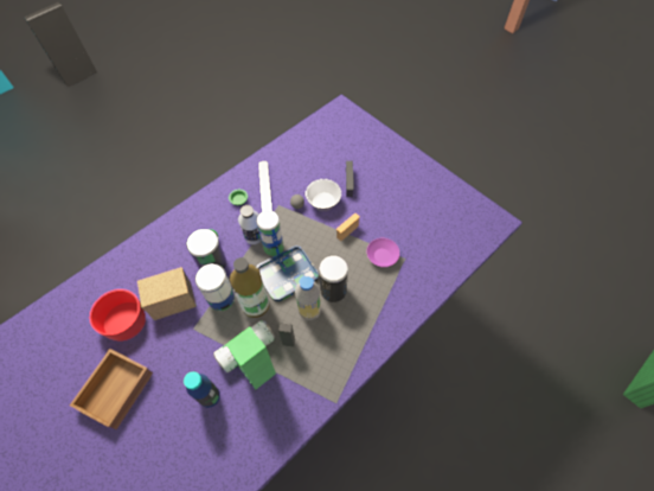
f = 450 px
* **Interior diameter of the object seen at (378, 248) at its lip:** 8cm
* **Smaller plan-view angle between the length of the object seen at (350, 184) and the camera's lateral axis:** 90 deg
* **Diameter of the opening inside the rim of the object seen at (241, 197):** 4cm
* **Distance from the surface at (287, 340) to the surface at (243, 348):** 18cm
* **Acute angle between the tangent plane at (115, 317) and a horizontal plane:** 1 deg
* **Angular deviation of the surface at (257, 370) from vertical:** 0 deg
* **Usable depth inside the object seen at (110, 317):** 6cm
